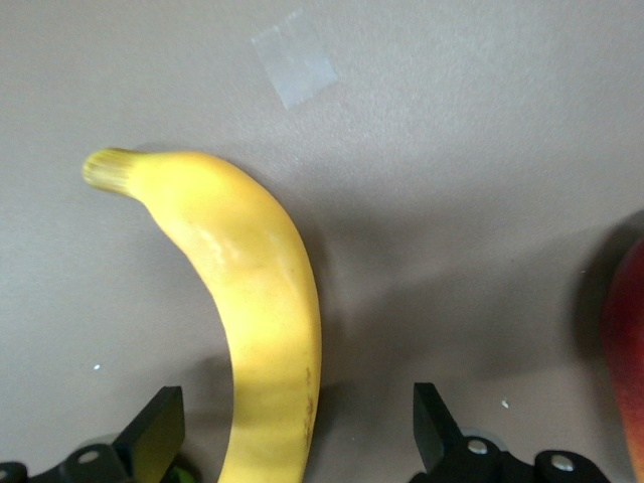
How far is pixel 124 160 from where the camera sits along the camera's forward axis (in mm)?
145

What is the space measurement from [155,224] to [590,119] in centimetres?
17.8

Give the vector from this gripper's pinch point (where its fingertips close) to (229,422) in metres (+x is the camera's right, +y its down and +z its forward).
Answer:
(-0.034, 0.020, 0.017)

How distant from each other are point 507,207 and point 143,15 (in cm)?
15.9

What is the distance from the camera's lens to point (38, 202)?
16.4 cm

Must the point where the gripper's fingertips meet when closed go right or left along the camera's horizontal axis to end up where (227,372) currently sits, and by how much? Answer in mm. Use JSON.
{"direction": "left", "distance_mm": 34}

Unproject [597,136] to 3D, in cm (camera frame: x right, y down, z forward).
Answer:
(10.4, -4.2, 14.8)

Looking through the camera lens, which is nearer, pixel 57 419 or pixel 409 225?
pixel 409 225

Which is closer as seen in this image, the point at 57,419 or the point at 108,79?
the point at 108,79

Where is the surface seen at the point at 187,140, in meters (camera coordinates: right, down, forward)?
(-0.055, -0.042, 0.156)

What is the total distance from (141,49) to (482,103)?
132mm

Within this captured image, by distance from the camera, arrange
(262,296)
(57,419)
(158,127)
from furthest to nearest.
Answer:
(57,419), (158,127), (262,296)

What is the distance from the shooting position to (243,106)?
0.152m

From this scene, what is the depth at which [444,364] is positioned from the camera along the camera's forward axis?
0.554 feet

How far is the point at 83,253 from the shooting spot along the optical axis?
16.8 cm

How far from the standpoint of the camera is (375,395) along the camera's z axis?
0.173 meters

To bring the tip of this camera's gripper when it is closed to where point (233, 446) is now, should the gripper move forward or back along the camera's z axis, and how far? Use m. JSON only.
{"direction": "back", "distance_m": 0.021}

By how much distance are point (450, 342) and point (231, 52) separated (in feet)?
0.482

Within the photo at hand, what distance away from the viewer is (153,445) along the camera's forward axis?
12.4 centimetres

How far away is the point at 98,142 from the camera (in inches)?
6.17

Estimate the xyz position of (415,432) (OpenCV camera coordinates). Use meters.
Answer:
(0.034, 0.070, 0.146)

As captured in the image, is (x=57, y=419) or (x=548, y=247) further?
(x=57, y=419)

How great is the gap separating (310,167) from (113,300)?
0.106 meters

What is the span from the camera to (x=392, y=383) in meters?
0.172

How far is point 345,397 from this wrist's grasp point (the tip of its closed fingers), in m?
0.023

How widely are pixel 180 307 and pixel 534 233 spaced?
0.152 metres

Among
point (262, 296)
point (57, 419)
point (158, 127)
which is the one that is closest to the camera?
point (262, 296)
